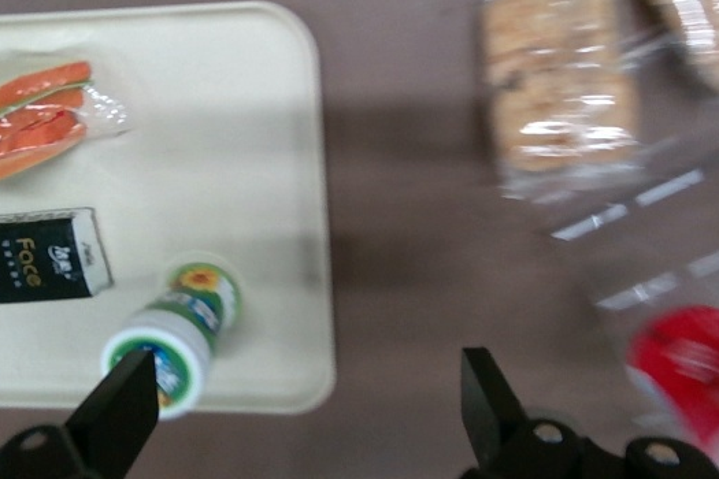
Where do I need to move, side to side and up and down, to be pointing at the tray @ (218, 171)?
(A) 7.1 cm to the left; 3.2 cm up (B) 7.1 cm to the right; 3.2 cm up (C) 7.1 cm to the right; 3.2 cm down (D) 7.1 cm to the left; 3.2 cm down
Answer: (A)
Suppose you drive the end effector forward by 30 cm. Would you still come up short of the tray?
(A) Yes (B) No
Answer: (B)
